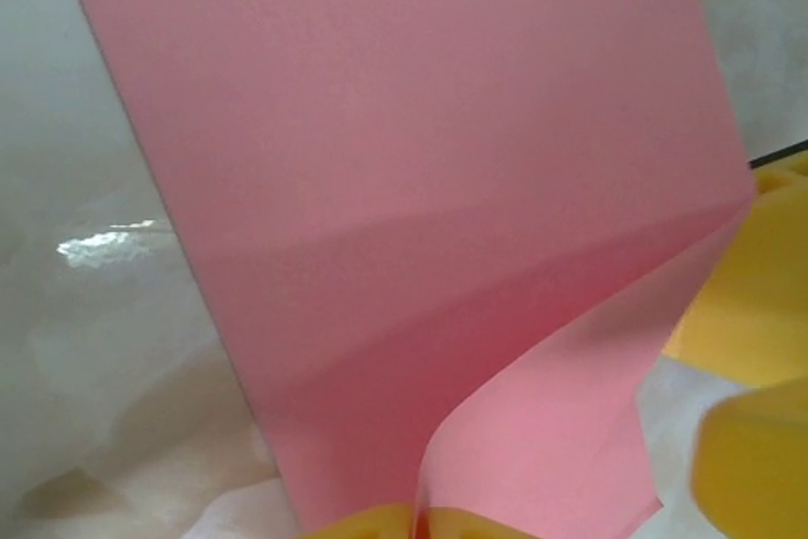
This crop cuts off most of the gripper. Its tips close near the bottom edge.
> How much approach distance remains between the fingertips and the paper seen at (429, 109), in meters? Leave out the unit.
0.068
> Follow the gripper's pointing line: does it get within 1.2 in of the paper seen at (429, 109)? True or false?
False.
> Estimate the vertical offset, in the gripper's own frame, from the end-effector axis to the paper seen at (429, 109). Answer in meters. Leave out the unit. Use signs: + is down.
-0.046
